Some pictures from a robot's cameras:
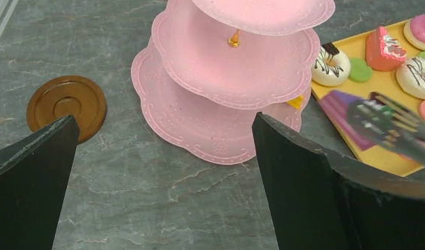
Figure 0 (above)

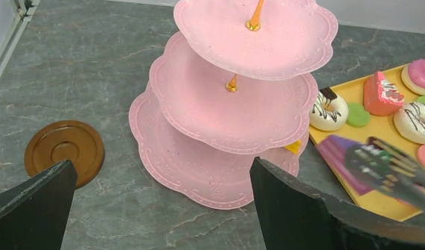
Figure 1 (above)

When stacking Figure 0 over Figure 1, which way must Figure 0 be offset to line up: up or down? down
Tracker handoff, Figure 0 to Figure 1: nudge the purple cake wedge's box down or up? down
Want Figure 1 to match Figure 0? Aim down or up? down
